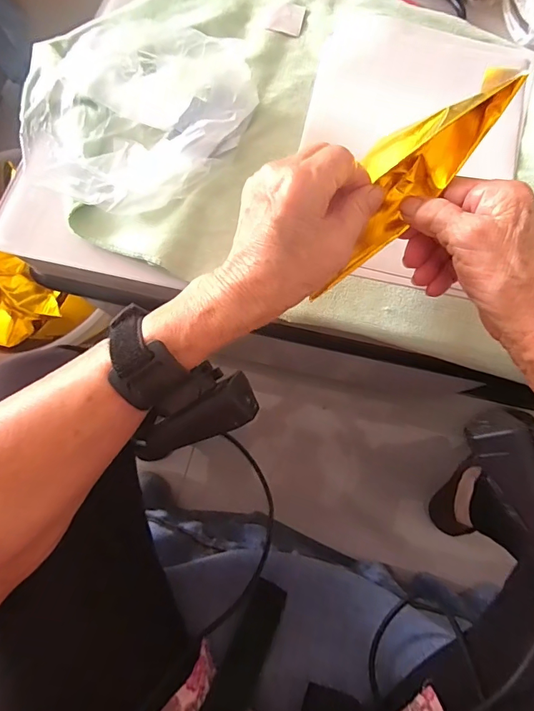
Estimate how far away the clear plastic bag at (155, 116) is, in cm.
35.2
